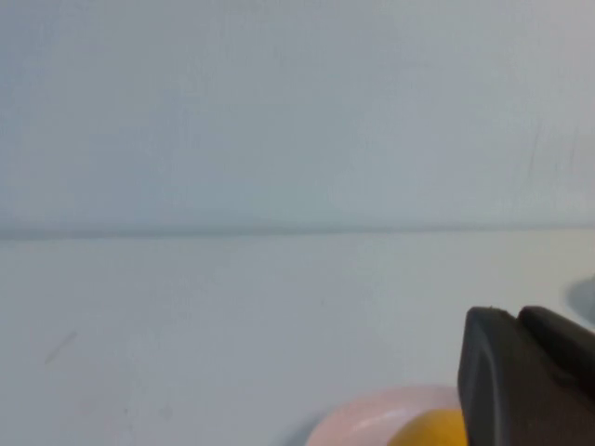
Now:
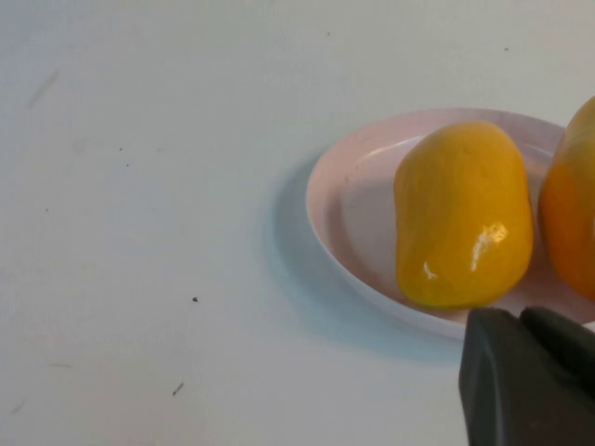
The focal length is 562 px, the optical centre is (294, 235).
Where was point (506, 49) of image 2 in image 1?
hidden
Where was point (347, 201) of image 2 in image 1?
out of view
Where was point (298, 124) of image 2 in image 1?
[290, 403]
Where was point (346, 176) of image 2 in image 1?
out of view
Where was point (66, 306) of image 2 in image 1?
out of view
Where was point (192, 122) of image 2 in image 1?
[192, 397]
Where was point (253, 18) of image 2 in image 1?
[252, 294]
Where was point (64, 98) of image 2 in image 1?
[75, 369]
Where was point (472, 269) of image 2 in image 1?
out of view
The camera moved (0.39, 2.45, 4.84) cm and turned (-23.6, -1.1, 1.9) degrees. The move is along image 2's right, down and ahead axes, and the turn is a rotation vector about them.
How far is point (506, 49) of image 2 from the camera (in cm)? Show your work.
Match in image 1: hidden, so can't triangulate
Estimated depth ≈ 48.9 cm
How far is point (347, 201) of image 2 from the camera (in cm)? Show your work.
Match in image 1: out of view, so can't triangulate
Estimated depth ≈ 34.0 cm
